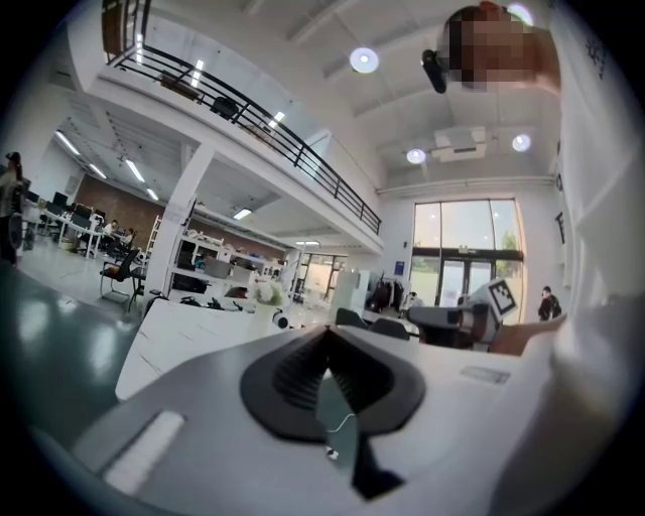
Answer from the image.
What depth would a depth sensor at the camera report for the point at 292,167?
2.40 metres
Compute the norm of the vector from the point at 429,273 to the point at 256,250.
7.18 metres
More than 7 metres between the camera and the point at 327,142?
no
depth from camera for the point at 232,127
1.57 metres
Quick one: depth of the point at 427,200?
4.74 metres
